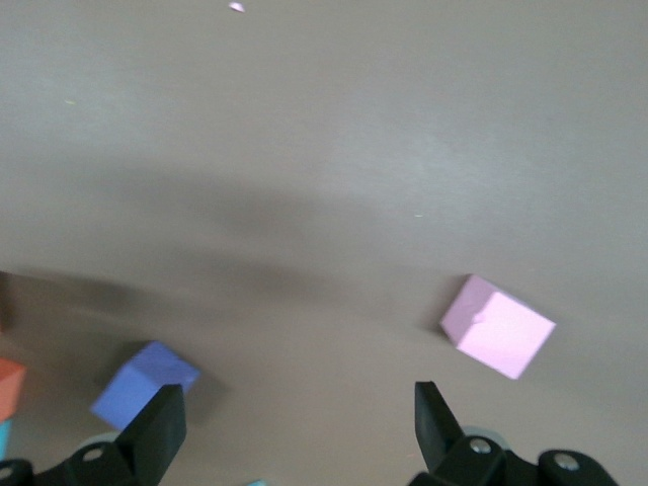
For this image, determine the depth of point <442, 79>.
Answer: Estimated at 35.9 cm.
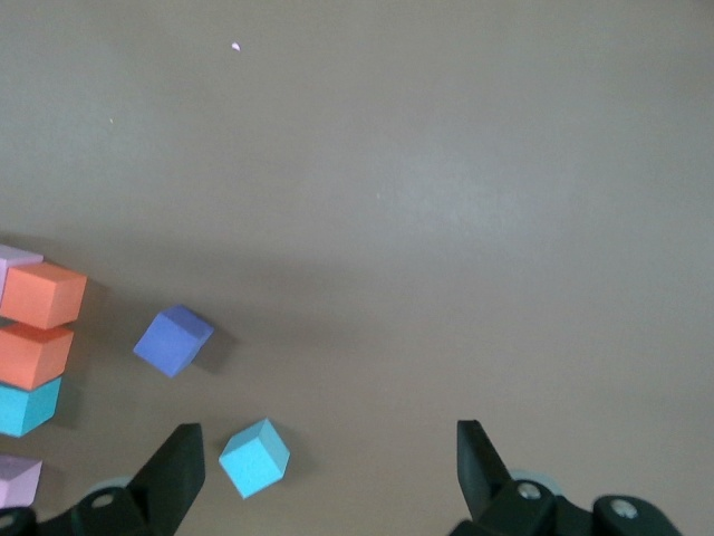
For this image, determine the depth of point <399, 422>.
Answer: Estimated at 58.6 cm.
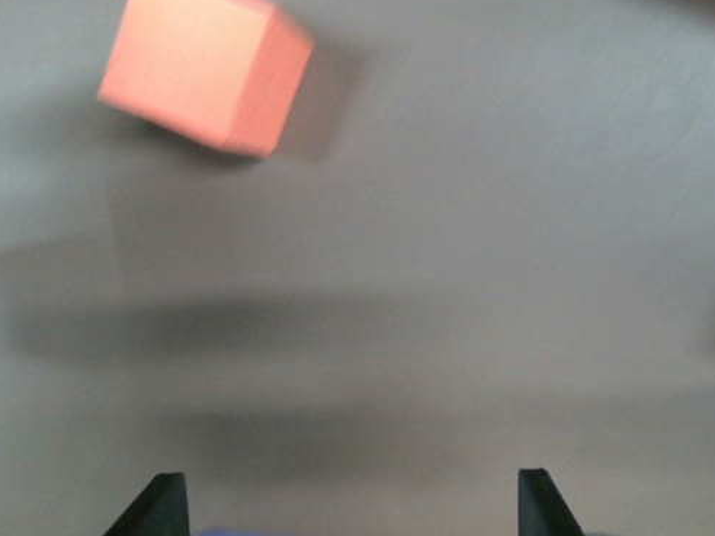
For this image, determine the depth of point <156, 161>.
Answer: Estimated at 31.3 cm.
